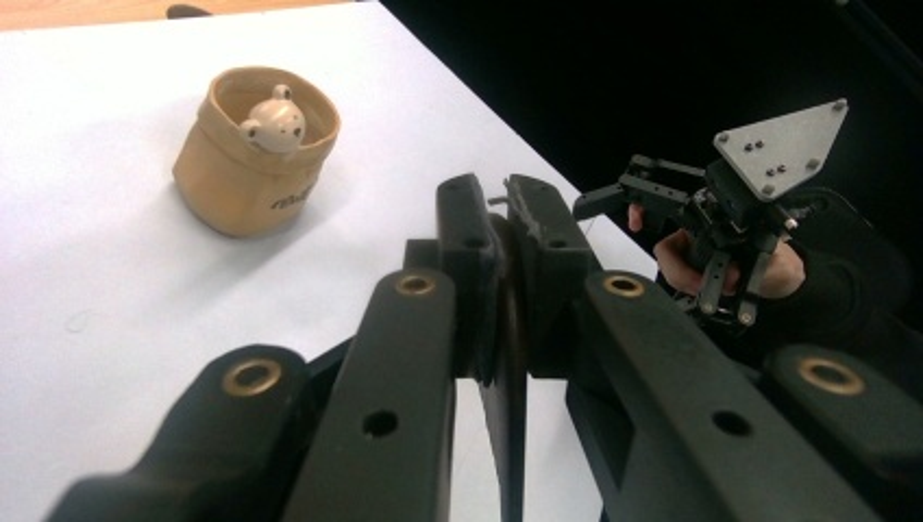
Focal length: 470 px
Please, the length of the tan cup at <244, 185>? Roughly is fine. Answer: About 11 centimeters.
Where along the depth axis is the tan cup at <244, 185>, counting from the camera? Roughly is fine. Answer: About 27 centimeters.
